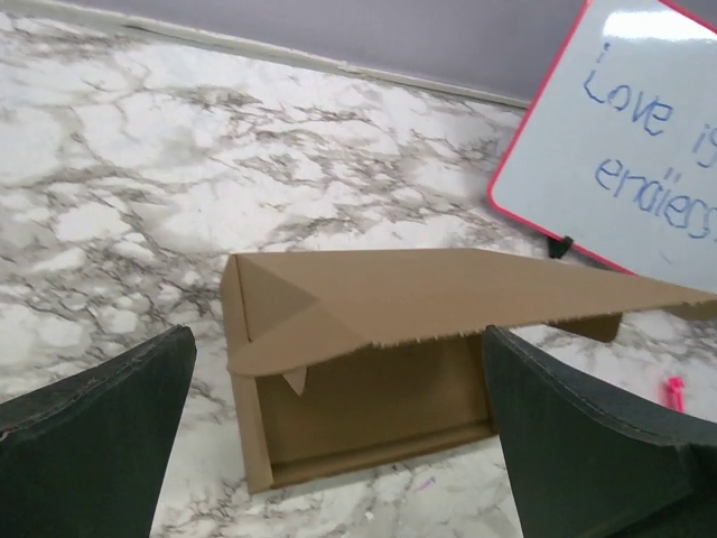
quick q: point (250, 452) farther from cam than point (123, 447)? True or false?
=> True.
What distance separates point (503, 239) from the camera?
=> 63.1cm.
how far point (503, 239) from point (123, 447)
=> 58.4cm.
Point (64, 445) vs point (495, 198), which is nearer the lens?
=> Point (64, 445).
